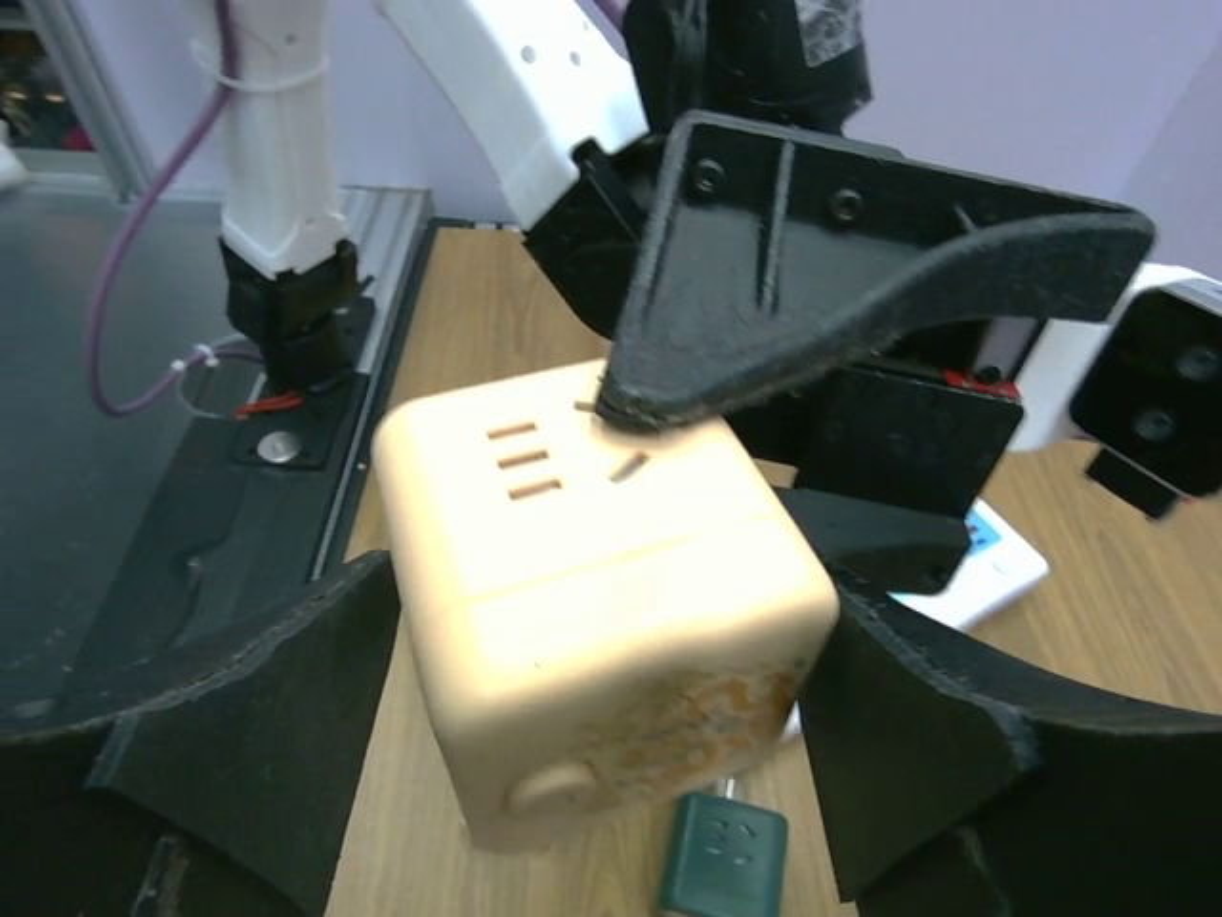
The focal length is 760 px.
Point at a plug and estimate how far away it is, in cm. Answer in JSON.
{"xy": [728, 841], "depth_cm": 36.6}
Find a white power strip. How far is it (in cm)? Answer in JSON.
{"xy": [1003, 568], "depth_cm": 51.1}
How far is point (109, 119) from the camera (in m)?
0.725
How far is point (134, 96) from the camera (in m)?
0.732
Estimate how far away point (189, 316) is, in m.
0.664
